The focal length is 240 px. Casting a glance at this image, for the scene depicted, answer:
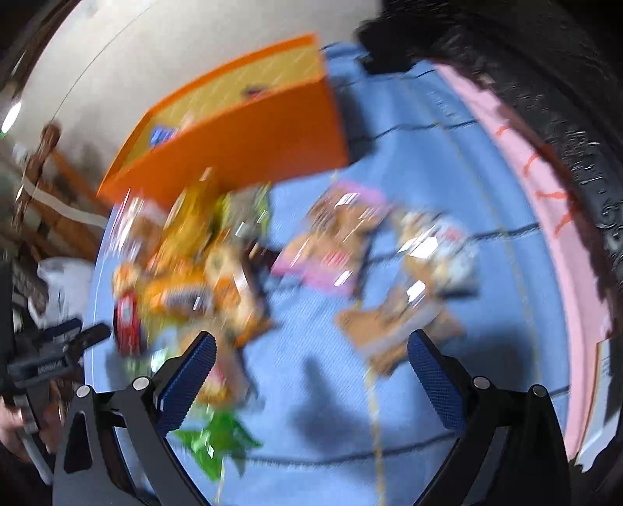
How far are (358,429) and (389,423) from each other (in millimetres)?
24

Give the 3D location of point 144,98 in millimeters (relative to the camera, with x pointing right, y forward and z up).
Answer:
(-396, 355, 395)

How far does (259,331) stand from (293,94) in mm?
210

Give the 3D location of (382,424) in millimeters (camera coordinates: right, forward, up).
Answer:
(53, 147, -119)

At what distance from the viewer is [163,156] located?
0.206 m

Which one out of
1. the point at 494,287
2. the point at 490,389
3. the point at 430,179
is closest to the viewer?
the point at 490,389

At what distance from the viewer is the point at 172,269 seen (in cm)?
21.9

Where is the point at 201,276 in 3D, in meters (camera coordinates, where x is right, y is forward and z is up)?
(-0.107, 0.214, -0.010)

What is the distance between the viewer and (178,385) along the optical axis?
0.232 feet

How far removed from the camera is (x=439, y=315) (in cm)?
13.7

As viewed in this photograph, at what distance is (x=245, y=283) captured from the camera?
0.204m

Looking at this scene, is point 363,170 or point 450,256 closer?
point 450,256

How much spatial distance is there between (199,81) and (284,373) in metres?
0.453

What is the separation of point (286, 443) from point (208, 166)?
0.282 m

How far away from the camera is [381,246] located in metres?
0.205

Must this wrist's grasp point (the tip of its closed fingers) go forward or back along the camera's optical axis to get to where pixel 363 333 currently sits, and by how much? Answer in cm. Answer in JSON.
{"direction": "forward", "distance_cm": 3.9}

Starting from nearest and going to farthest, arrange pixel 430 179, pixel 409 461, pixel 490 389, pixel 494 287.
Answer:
pixel 490 389 < pixel 409 461 < pixel 494 287 < pixel 430 179

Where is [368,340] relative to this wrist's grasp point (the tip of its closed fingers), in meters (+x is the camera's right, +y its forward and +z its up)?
(0.039, 0.034, -0.016)

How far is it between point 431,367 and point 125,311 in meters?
0.334

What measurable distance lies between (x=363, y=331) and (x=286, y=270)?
0.082m

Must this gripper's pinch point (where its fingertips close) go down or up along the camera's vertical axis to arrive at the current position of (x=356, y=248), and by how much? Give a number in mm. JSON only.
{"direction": "up", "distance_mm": 50}

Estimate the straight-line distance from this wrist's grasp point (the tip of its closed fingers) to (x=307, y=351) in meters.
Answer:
0.066

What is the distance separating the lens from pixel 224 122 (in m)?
0.185

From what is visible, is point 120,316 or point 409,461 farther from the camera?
point 120,316

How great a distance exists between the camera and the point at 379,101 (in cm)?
28.8

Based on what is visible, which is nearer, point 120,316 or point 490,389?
point 490,389

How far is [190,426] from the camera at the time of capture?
7.04 inches
